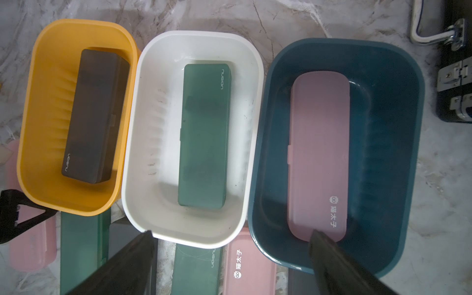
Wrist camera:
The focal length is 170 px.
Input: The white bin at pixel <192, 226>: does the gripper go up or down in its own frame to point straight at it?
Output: down
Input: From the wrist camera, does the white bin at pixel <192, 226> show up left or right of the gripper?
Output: left
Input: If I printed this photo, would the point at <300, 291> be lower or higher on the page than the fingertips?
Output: lower
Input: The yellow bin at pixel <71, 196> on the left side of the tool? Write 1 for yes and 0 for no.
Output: 1
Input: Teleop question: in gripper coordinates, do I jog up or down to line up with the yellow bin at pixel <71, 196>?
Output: down
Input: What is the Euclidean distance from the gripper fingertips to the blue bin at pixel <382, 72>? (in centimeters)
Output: 24.9
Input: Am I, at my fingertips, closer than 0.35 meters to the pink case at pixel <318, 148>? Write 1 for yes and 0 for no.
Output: 1
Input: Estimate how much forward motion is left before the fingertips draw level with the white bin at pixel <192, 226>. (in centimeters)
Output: 9.2
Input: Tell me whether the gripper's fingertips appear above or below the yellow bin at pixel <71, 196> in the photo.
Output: below
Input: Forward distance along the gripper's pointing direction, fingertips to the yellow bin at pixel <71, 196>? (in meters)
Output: 0.123
